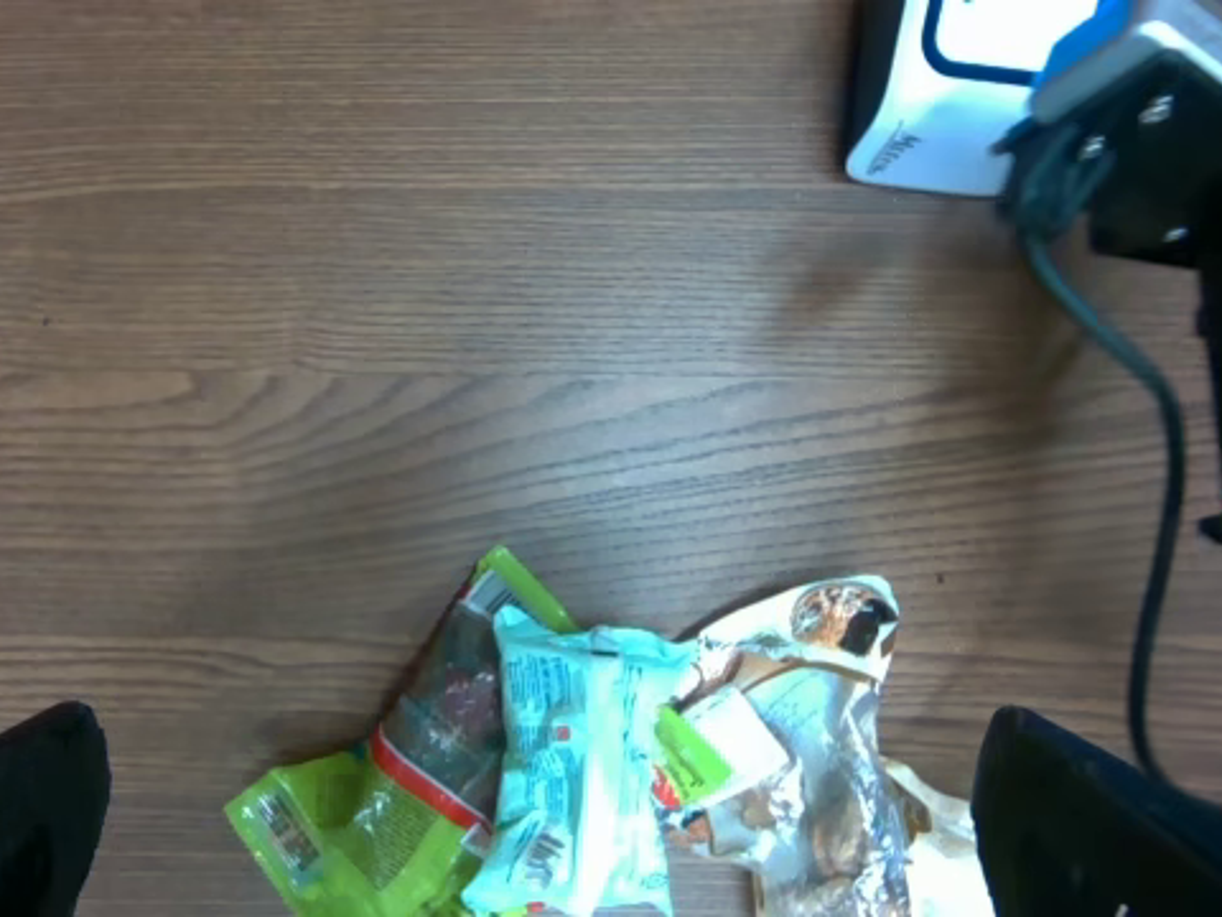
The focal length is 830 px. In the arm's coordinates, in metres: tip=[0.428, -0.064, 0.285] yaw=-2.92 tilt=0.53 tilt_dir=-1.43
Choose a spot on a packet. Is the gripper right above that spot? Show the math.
Packet: at (574, 862)
Where the gripper would land: (501, 578)
Gap right in the image: about 0.028 m
Gap up in the image: about -0.105 m
Image right, in the arm's axes = (cos(yaw), sin(yaw)) = (cos(-2.92), sin(-2.92)) = (-0.976, -0.220)
Image up, in the arm's axes = (-sin(yaw), cos(yaw)) = (0.220, -0.976)
Move = gap right * image right + gap up * image up = 0.028 * (-0.976, -0.220) + (-0.105) * (0.220, -0.976) = (-0.050, 0.096) m
Goal = tip + move = (0.428, -0.064) + (-0.050, 0.096) = (0.378, 0.032) m
Length of the move = sqrt((-0.050)^2 + 0.096^2) = 0.108 m
Lined up (within 0.02 m)? 0.108 >= 0.02, so no
